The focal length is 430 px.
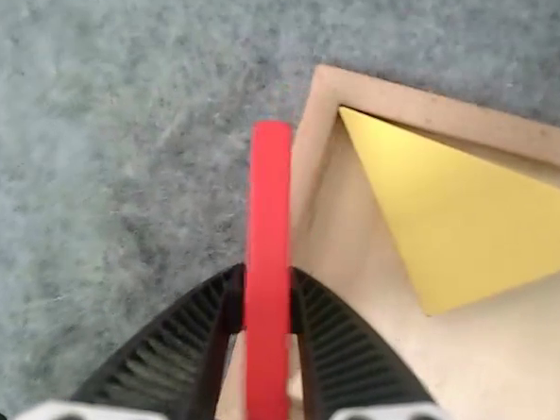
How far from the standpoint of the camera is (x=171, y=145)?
0.150m

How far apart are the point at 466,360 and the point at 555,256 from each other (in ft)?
0.142

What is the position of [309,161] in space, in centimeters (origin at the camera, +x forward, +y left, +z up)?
(13.6, -0.9, 1.5)

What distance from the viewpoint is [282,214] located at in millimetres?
105

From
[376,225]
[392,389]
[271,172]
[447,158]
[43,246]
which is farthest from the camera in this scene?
[43,246]

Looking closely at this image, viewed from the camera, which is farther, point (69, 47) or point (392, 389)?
point (69, 47)

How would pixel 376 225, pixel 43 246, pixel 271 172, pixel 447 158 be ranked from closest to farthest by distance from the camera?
pixel 271 172 < pixel 447 158 < pixel 376 225 < pixel 43 246

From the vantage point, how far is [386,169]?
130 millimetres

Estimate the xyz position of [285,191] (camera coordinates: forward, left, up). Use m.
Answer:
(0.105, -0.001, 0.005)

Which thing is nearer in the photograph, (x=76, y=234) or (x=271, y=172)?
(x=271, y=172)

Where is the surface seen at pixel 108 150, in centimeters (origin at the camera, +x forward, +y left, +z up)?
(15.6, 6.3, 2.2)

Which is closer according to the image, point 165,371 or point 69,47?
point 165,371

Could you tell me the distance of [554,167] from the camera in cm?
12.4

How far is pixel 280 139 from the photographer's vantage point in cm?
10.4

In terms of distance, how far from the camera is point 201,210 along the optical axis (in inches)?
5.95

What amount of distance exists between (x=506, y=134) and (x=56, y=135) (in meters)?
0.152

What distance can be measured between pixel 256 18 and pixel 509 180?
93 millimetres

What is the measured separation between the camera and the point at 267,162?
0.104 m

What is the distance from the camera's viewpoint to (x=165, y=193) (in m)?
0.153

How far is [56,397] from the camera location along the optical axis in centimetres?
17.1

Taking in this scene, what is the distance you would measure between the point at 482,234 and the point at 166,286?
108 millimetres

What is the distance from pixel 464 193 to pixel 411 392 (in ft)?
0.218

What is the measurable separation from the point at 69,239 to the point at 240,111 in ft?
0.277
